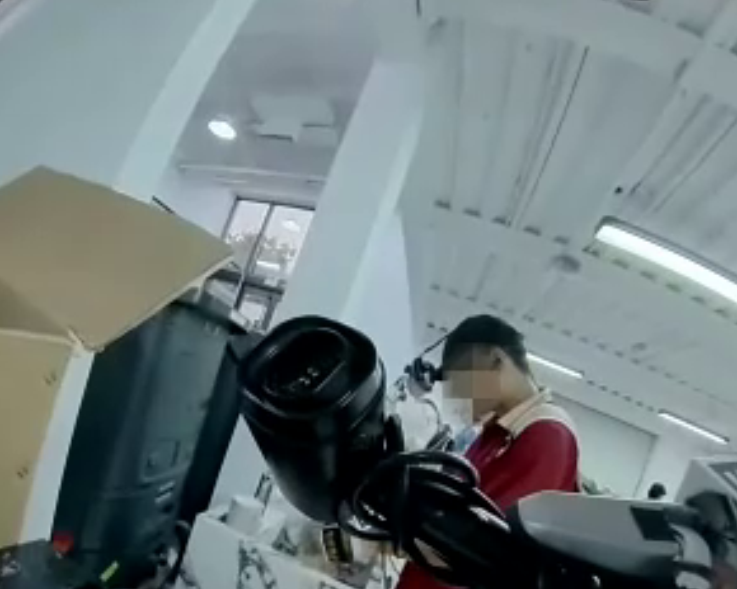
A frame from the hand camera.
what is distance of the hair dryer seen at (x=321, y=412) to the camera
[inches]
6.4 inches
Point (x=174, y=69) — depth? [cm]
68.8 centimetres
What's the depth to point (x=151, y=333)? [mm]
844 millimetres
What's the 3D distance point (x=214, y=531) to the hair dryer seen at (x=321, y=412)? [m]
0.768 metres
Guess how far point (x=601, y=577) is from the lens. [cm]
12.9 centimetres
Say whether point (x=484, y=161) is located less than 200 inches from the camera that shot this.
yes
